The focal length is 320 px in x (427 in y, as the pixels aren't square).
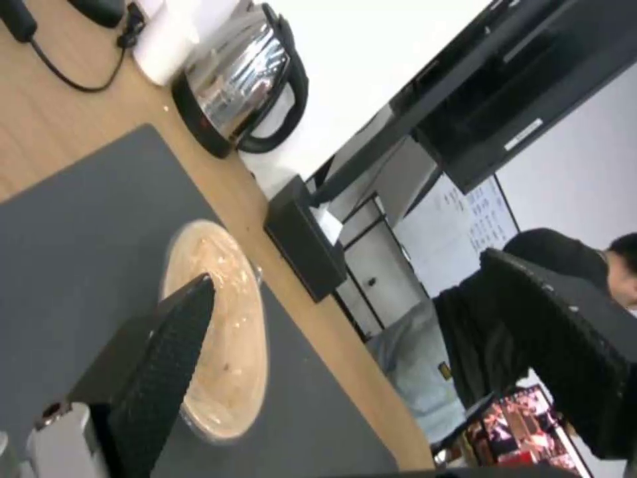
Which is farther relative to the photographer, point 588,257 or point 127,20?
point 588,257

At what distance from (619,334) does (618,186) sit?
3.402 meters

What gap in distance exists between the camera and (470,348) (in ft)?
3.863

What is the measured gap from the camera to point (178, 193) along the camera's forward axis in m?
0.497

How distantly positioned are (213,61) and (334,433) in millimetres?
551

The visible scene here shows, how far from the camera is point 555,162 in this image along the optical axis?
2.579m

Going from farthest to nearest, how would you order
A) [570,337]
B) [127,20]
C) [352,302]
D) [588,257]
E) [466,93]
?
1. [352,302]
2. [588,257]
3. [466,93]
4. [127,20]
5. [570,337]

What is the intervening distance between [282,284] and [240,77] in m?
0.311

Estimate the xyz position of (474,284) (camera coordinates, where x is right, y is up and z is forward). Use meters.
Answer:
(0.611, -0.118, 1.253)

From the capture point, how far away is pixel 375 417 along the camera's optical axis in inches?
31.47

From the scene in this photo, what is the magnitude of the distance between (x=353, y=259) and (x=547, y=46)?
2462mm

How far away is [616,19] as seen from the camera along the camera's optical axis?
2.248 ft

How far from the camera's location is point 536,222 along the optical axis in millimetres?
2696

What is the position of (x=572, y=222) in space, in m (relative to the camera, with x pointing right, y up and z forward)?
(2.106, 0.136, 2.652)

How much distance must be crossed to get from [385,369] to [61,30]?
1.270 metres

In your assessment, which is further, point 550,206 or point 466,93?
point 550,206

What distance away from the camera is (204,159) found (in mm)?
620

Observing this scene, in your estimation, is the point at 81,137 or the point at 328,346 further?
the point at 328,346

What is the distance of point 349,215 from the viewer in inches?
112.13

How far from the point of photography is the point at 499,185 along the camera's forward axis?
264.5cm

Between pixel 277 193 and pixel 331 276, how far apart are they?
0.199 metres

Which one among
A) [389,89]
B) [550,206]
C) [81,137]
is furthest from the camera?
[550,206]

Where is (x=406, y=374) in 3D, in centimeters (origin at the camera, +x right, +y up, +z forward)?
(34.5, -37.9, 125.3)
